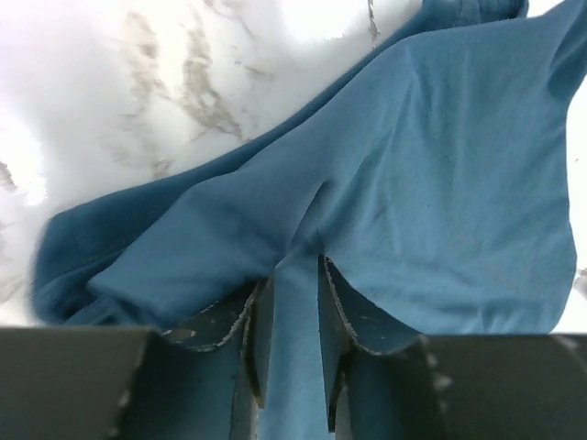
In this image, how far are the gripper's fingertips from the blue cloth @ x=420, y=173? Use inches. Return JSON. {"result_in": 2.7}
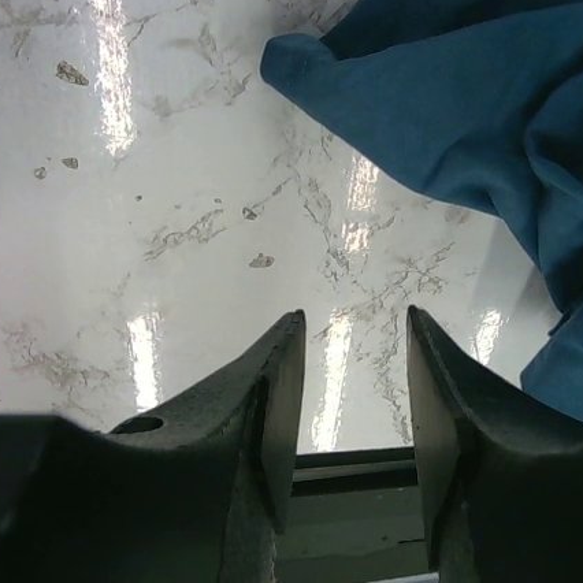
In this image, how far are the gripper's fingertips from the teal fabric @ x=496, y=73? Use inches. Return JSON. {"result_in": 4.4}
